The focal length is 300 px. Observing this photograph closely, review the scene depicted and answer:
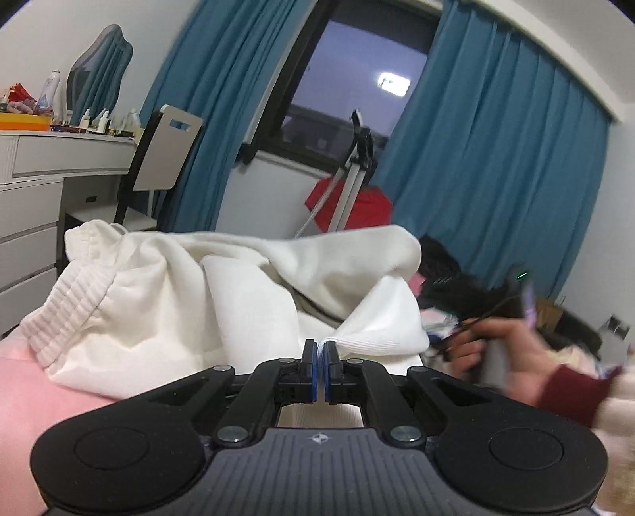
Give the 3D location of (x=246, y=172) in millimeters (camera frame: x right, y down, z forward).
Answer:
(-440, -636, 1685)

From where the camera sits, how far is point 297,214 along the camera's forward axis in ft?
5.742

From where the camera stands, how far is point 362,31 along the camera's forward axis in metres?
1.390

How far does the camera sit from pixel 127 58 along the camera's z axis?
38.97 inches

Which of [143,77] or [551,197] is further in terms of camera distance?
[551,197]

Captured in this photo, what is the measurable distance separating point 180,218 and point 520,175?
215.2 cm

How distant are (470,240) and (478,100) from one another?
0.871 metres

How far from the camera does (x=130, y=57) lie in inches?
39.62

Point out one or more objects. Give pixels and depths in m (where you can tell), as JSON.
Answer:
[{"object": "ribbed white cuff", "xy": [380, 337]}, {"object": "pink bedsheet", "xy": [35, 401]}, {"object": "white dresser", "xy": [35, 190]}, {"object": "cream-white sweatshirt", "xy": [166, 301]}, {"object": "metal stand", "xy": [353, 178], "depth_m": 1.107}, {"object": "chair", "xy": [166, 155], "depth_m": 1.067}]

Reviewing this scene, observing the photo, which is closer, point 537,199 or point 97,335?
point 97,335

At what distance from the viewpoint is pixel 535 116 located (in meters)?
1.349

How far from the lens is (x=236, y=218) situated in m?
1.776

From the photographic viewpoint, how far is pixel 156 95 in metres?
1.394

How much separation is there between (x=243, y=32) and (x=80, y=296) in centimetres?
182.4

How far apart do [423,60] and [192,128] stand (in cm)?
142.0

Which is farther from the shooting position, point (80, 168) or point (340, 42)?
point (340, 42)

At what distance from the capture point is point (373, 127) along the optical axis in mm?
1586

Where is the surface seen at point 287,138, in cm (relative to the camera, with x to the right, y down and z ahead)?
(-19.4, -85.6, 168.3)
